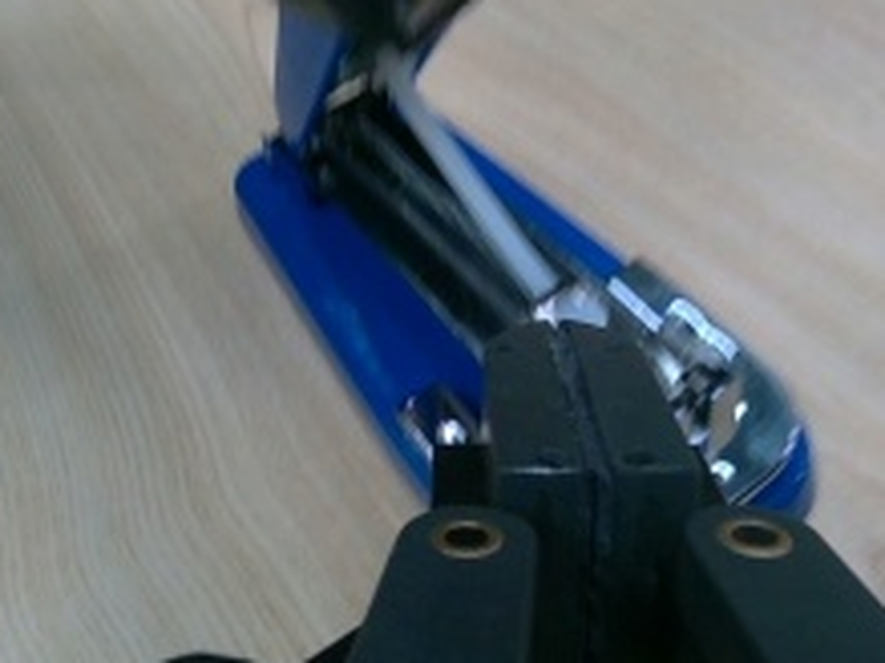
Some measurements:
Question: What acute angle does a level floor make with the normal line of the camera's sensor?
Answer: Approx. 50°.

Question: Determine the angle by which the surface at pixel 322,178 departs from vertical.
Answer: Approx. 18°.

